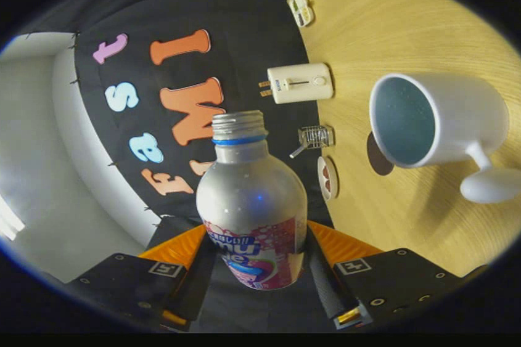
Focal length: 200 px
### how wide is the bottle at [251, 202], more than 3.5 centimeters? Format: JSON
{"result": true}

